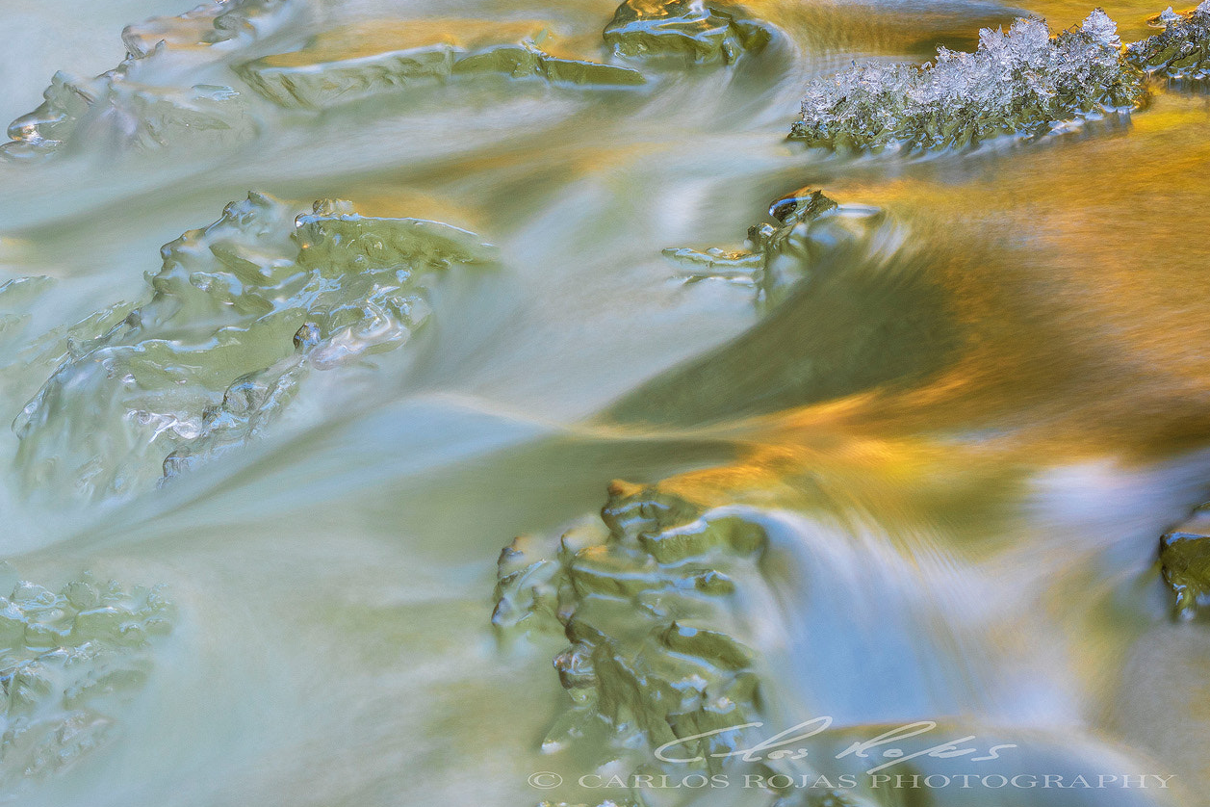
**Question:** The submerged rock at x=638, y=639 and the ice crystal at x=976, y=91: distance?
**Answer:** 0.67m

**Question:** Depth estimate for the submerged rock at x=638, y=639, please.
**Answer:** 1.27m

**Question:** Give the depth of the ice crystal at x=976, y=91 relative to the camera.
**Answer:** 1.74m

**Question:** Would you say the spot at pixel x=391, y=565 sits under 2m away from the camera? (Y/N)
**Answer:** Y

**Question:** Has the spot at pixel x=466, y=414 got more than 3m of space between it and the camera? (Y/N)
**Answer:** N

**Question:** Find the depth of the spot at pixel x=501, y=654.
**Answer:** 1.36m

